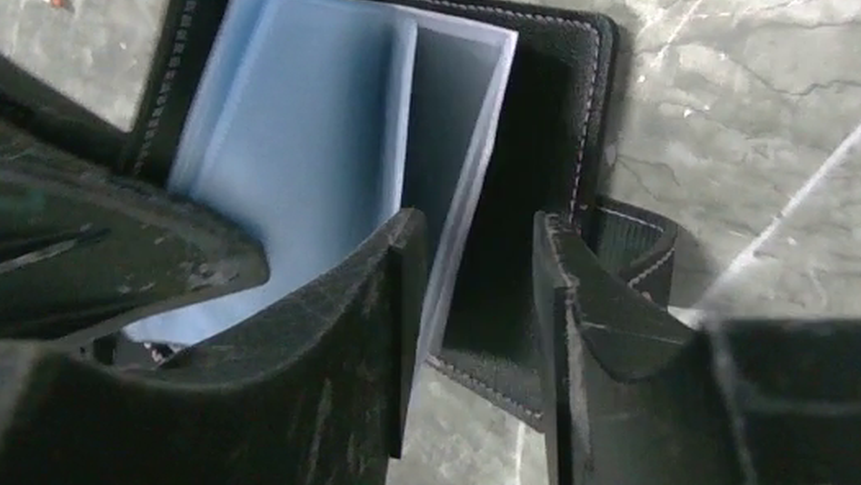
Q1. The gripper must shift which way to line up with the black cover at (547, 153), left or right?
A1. Right.

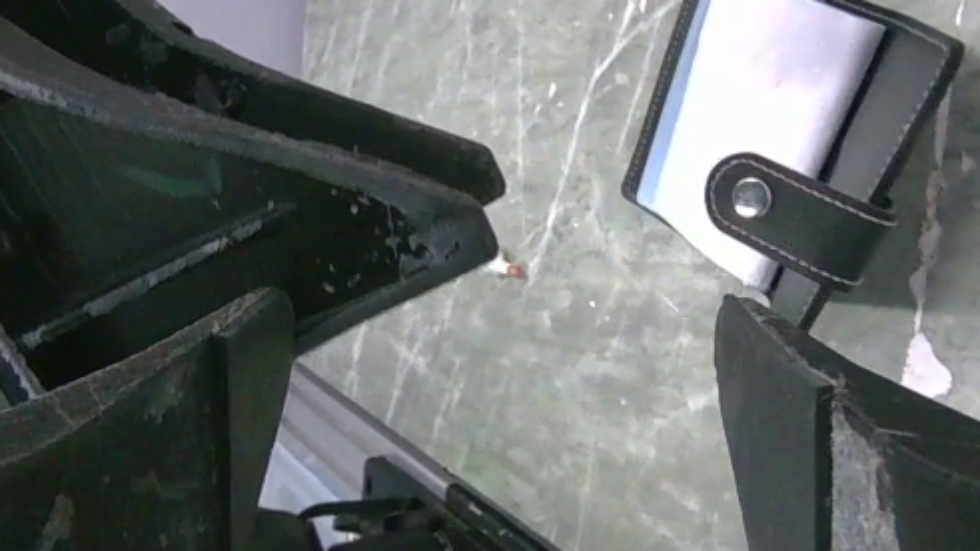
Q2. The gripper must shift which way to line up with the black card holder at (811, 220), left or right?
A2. Right.

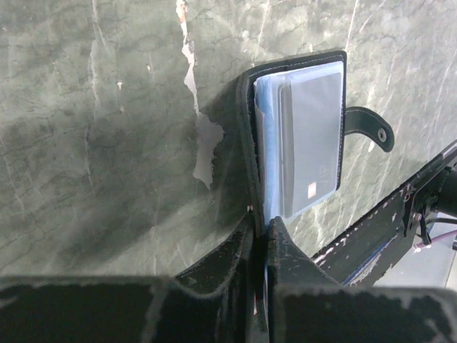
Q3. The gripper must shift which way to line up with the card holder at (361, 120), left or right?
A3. Right.

